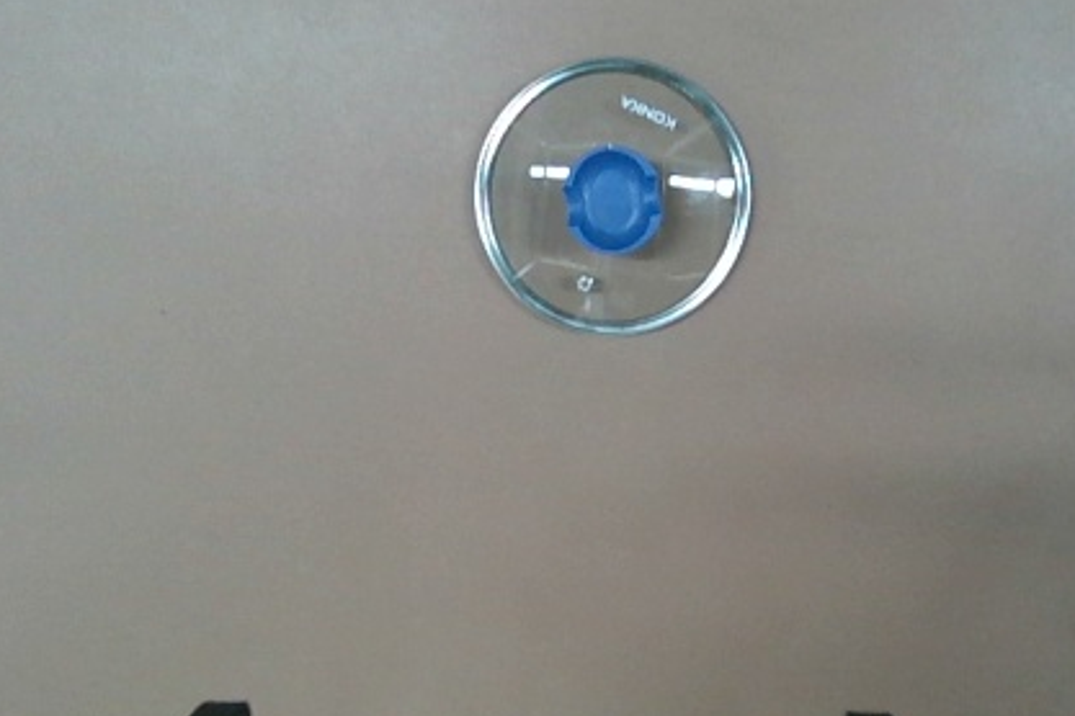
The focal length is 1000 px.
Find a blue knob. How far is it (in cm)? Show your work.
Location: (612, 189)
Opposite edges: (613, 148), (613, 253)
Span in pixels = 253 − 148 = 105 px
Physical span ≈ 6.1 cm
Depth = focal length × physical span / span in pixels = 1000 × 6.1 / 105 = 58.1 cm
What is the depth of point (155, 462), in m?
0.675
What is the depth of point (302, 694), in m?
0.713
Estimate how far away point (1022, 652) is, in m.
0.701
